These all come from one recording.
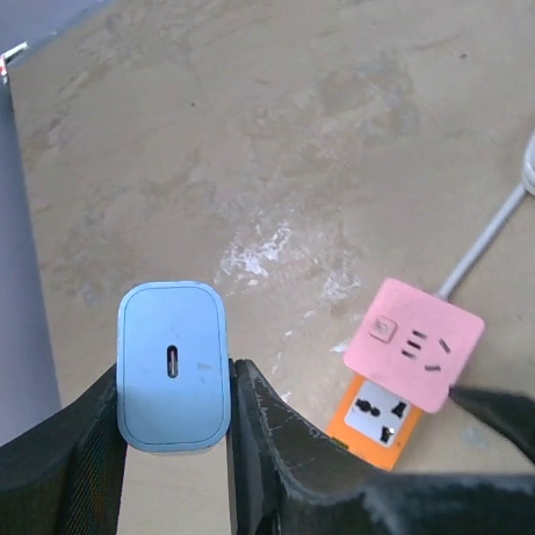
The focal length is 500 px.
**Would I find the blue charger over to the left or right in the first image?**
left

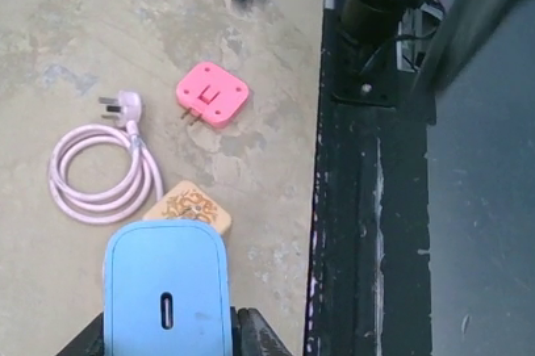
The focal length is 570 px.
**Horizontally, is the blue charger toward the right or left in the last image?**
left

